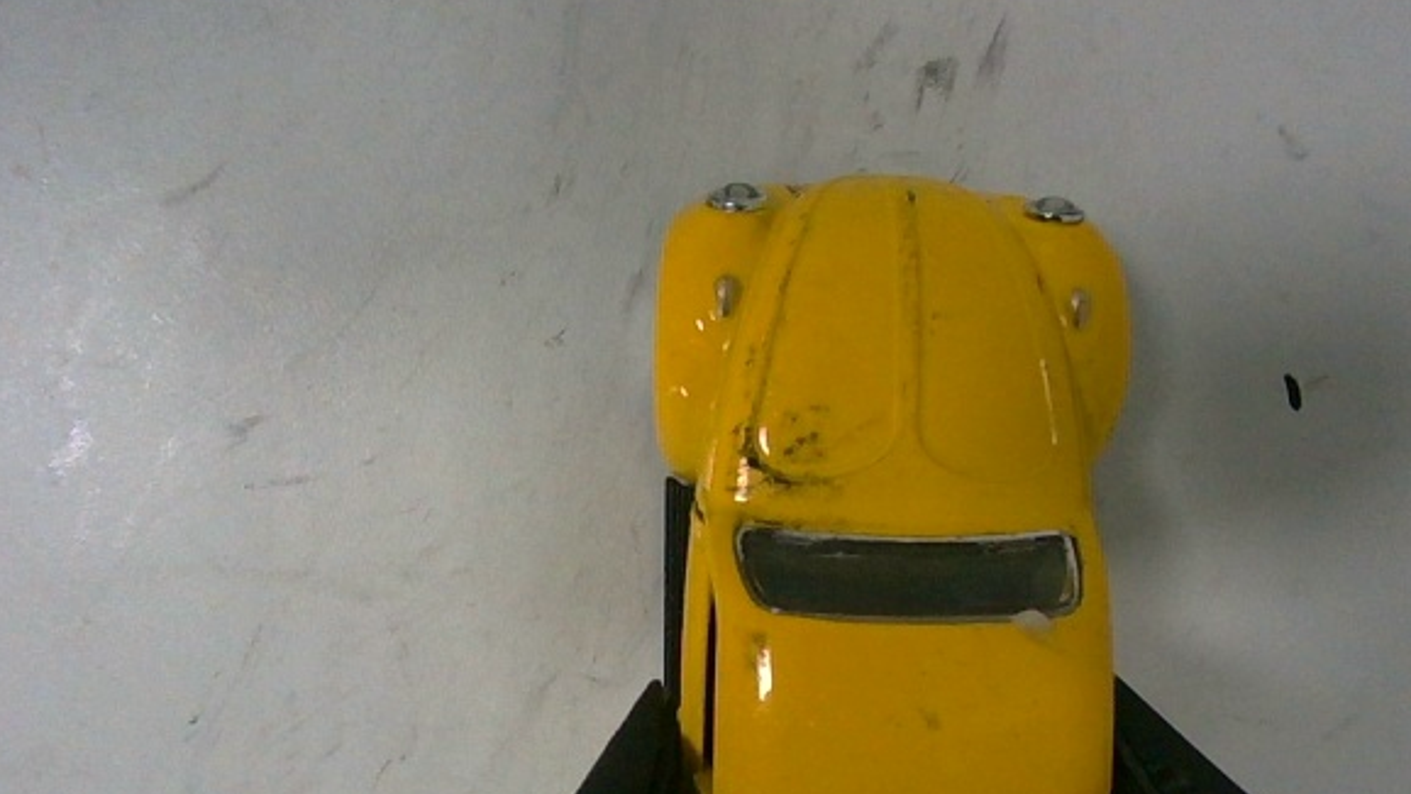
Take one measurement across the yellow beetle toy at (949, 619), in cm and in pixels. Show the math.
Real size ≈ 3.6 cm
Edges: (682, 619), (1107, 619)
Apparent size = 1107 - 682 = 425 px
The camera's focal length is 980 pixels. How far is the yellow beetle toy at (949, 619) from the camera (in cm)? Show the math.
Distance = focal length * real size / apparent size = 980 * 3.6 / 425 = 8.3 cm
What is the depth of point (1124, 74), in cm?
11.3
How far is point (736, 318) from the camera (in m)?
0.088
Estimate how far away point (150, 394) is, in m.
0.109
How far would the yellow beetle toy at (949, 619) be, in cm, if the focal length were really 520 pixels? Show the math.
Distance = focal length * real size / apparent size = 520 * 3.6 / 425 = 4.4 cm
